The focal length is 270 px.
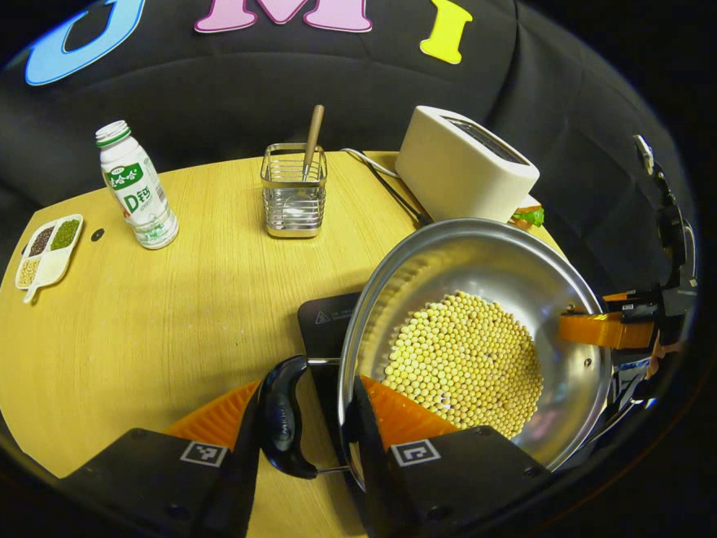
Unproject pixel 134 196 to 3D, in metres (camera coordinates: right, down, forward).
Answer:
(-0.242, -0.093, 0.198)

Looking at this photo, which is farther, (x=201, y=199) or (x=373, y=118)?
(x=373, y=118)

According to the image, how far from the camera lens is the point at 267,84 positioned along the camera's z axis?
37.0 cm

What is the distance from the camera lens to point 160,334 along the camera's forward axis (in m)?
0.21

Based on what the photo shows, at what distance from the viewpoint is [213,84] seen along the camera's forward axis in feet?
1.06

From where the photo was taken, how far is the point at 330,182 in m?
0.43

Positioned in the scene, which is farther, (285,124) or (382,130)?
(382,130)

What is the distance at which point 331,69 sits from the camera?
0.38 m

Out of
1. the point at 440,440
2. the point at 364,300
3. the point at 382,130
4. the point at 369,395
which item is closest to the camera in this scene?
the point at 440,440

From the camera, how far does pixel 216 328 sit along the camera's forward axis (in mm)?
237

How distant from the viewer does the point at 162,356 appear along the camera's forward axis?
20.1 centimetres

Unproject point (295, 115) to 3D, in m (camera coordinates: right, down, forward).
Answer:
(-0.118, -0.376, 0.457)

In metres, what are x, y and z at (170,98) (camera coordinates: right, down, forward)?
(-0.341, -0.388, 0.299)

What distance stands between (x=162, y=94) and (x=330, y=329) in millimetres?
564

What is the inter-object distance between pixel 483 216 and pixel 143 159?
1.390 feet

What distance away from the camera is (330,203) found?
389 mm

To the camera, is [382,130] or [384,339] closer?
[384,339]

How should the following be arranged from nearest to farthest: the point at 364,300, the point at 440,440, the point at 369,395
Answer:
the point at 440,440
the point at 369,395
the point at 364,300

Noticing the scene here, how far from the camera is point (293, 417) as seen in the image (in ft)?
0.33

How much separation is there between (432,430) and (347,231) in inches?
12.13

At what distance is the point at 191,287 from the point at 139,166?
174mm

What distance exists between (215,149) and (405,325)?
55.2cm

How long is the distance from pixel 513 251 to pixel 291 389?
0.23 meters
